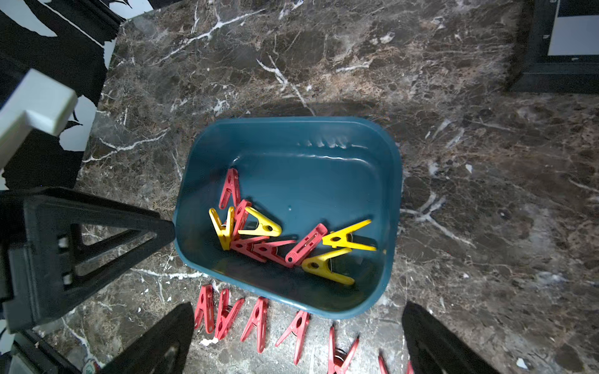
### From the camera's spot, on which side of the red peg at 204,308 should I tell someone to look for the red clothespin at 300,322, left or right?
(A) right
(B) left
(A)

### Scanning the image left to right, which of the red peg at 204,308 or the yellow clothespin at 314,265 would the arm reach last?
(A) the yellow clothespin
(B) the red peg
(A)

